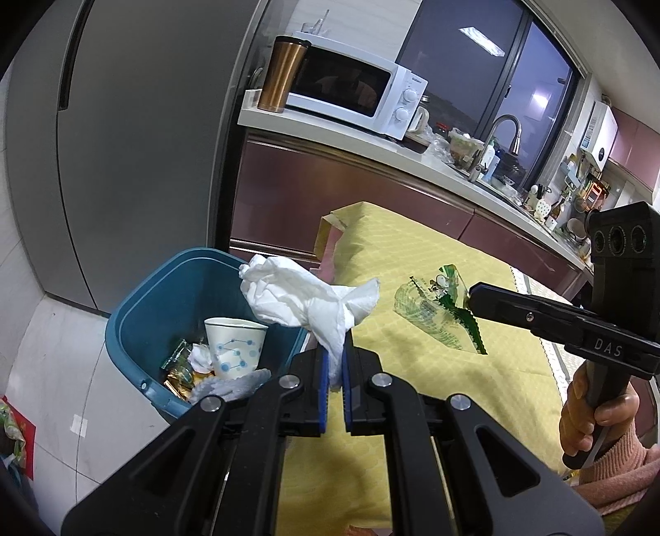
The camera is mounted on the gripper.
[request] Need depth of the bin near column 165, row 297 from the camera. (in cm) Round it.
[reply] Roughly 26 centimeters
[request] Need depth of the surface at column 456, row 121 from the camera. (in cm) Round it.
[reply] Roughly 113 centimeters
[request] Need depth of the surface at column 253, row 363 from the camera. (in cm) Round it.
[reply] Roughly 28 centimeters
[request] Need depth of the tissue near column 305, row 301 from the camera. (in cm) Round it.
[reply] Roughly 11 centimeters
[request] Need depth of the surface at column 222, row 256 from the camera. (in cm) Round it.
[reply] Roughly 30 centimeters
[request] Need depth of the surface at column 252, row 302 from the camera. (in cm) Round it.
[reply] Roughly 12 centimeters
